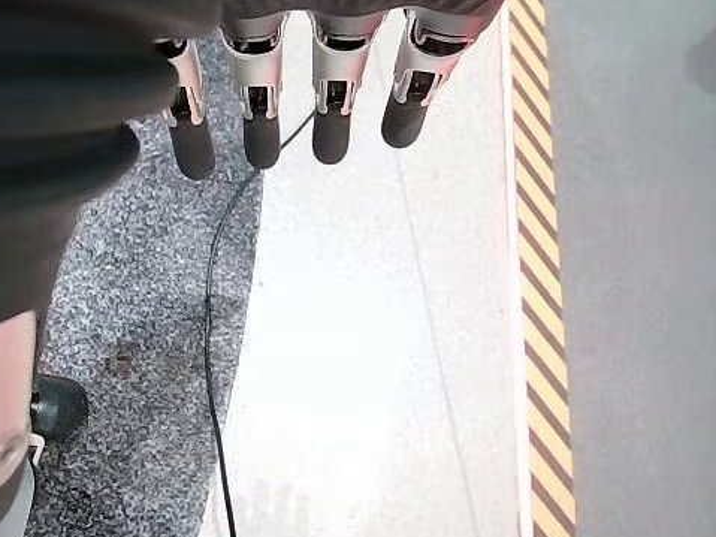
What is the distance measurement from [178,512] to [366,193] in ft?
1.537

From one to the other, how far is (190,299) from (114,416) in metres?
0.147

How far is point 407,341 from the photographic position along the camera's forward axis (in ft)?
2.249

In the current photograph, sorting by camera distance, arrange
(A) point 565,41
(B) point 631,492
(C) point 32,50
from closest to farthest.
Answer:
(C) point 32,50 < (B) point 631,492 < (A) point 565,41

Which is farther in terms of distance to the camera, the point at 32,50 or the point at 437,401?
the point at 437,401

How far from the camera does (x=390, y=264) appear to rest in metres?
0.695

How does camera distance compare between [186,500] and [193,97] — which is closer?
[193,97]

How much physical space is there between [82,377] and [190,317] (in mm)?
127

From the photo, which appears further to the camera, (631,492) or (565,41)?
(565,41)

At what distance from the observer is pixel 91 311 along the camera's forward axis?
47.9 centimetres

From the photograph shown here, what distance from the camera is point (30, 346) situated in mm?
63

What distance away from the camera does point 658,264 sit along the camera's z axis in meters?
0.975

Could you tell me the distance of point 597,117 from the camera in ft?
3.244

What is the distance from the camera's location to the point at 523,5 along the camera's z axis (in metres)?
0.965

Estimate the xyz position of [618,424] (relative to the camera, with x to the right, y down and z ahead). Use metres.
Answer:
(0.419, 0.254, 0.852)

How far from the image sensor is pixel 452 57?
0.141 metres

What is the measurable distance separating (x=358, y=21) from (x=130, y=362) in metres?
0.470

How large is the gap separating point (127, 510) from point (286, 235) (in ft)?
1.182

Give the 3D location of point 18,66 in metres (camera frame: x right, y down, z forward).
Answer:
(-0.034, -0.020, 0.043)

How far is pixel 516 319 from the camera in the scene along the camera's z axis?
0.791 m

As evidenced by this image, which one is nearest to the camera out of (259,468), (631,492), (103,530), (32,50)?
(32,50)

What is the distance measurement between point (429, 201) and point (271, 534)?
50.6 cm

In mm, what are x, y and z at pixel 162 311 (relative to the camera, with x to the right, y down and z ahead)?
(-221, 50, 517)
